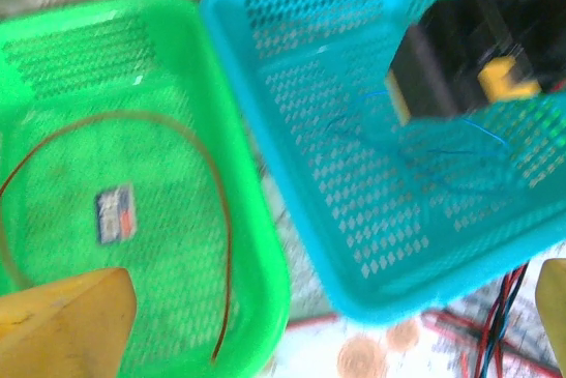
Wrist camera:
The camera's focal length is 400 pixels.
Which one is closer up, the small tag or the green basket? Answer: The small tag.
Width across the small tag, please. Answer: 3.5 cm.
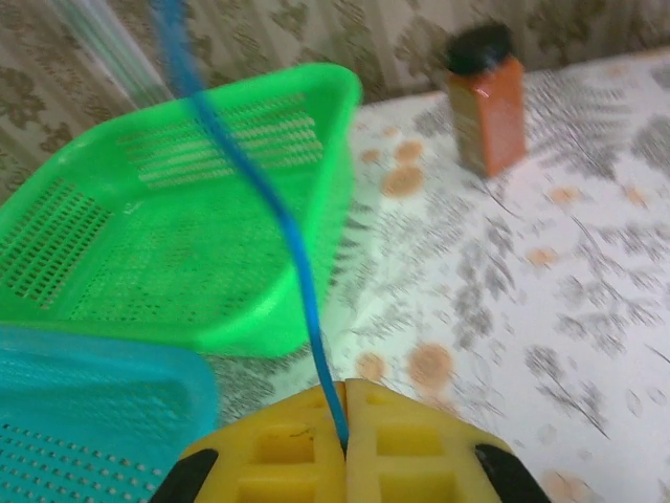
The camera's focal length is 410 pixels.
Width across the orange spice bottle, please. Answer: 5.0 cm.
